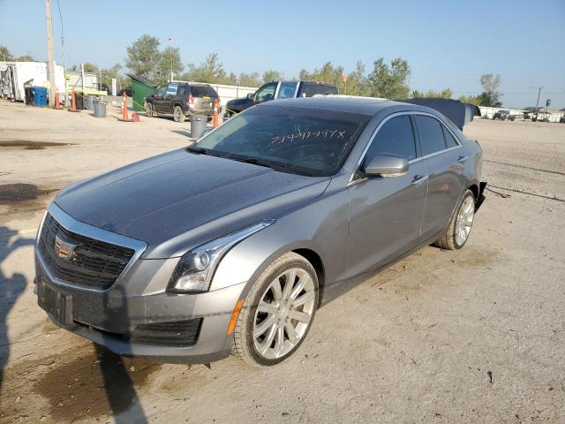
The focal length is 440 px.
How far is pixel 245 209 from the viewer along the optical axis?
8.82ft

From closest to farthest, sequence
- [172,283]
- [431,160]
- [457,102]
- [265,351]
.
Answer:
[172,283], [265,351], [431,160], [457,102]

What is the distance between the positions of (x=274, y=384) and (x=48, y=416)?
1257mm

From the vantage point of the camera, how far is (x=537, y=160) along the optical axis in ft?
45.7

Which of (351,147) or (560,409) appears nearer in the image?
(560,409)

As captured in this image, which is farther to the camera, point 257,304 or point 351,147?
point 351,147

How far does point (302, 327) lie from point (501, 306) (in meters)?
1.99

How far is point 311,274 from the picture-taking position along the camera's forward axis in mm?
2961

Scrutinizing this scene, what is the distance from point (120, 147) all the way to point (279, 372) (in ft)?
33.6

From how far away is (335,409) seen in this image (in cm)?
253

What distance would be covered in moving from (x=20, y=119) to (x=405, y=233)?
19.2 m

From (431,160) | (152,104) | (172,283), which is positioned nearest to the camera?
(172,283)

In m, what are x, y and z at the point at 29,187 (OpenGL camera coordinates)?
(-4.04, 0.39, -7.04)

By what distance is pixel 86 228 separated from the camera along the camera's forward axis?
257 centimetres

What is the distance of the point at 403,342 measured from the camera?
3256 mm

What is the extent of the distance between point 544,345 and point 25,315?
12.7 ft

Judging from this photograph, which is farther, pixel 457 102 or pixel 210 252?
pixel 457 102

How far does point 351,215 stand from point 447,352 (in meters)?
1.19

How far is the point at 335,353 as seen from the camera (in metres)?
3.06

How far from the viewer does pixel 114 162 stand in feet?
30.7

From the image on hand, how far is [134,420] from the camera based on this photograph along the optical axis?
236cm

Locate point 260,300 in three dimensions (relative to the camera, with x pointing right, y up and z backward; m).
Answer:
(-0.13, -0.53, -2.65)

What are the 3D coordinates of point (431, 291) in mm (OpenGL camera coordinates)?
(1393, -748, -4129)
